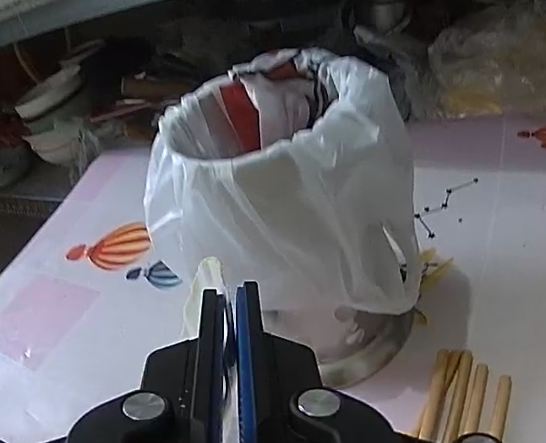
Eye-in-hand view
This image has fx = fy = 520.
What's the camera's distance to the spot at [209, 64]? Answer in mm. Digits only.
819
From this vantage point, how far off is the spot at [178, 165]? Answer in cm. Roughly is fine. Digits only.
24
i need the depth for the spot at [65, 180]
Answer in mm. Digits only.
878
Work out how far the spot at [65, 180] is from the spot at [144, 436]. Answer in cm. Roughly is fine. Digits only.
88
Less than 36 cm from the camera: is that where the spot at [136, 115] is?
No.
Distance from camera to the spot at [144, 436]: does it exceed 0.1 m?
No.
